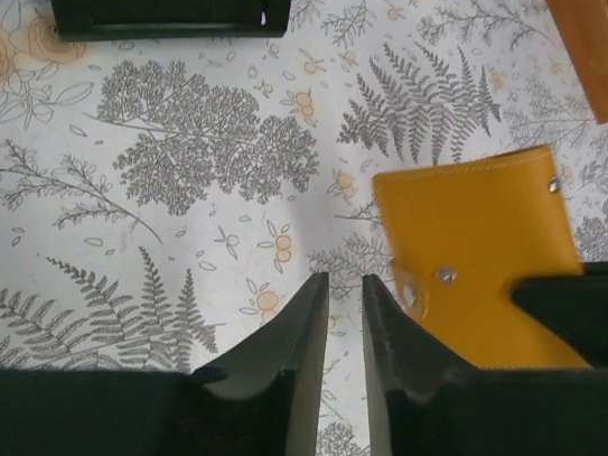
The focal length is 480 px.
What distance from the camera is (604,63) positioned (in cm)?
40.8

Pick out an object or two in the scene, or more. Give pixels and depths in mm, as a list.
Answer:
- black bin (167,17): 257 mm
- holder (480,230): 198 mm

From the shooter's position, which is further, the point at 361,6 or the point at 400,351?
the point at 361,6

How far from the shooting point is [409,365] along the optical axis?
78 millimetres

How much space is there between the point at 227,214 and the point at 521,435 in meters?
0.268

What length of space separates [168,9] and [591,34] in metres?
0.368

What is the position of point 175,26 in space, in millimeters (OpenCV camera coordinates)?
(-68, -107, 262)

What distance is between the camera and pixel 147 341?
266mm

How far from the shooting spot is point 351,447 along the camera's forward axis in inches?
11.84

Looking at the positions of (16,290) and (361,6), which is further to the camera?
(361,6)

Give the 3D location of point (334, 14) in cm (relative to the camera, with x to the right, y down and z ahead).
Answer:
(2.2, -15.1, 33.7)

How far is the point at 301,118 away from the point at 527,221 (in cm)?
17.4

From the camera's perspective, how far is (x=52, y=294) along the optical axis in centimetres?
25.3

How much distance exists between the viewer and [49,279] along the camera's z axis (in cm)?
25.3

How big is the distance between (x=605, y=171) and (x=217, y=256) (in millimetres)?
375

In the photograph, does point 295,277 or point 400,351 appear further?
point 295,277

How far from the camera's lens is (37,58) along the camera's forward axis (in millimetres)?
263

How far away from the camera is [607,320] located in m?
0.179
